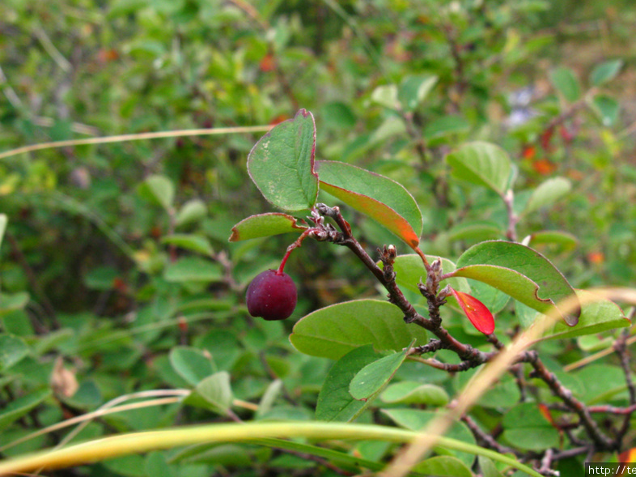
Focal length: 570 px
how big is the green leaf seen at <354, 329> lengthwise
(Unit: meters) Round it. Leave out the unit.
0.02
The red leaf seen at <476, 312> is how far from the green leaf seen at <354, 329>, in meters? Round it. Leave out the unit.
0.02
How far away does the ripe purple fruit sit from the point where this was shot, in meters? Round it. Leave out the unit.
0.09
